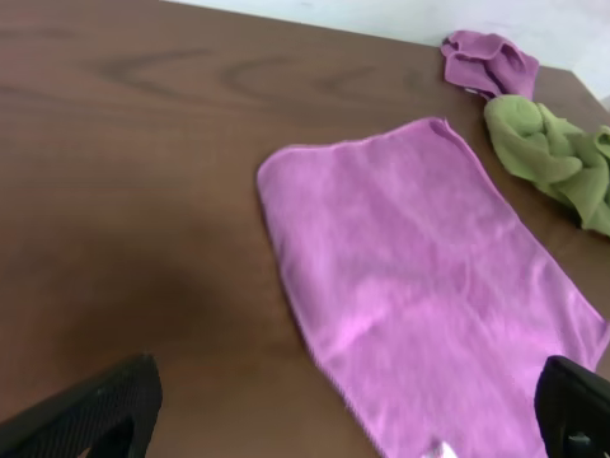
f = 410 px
Please identify which of point column 483, row 339 and point column 331, row 378 is nearest the camera.

Of point column 331, row 378 and point column 483, row 339, the one nearer the lens is point column 331, row 378.

Is it point column 482, row 230 or point column 40, row 241 that's farther from the camera?

Between point column 482, row 230 and point column 40, row 241, the greater distance from the camera belongs to point column 482, row 230.

Could you check which is nearer to the camera, point column 207, row 48 or point column 440, row 83?

Checking point column 207, row 48 against point column 440, row 83, the one with less depth is point column 207, row 48.

Camera distance of point column 428, row 339? Answer in centimetres.

Point column 428, row 339 is at a depth of 29.8 cm.

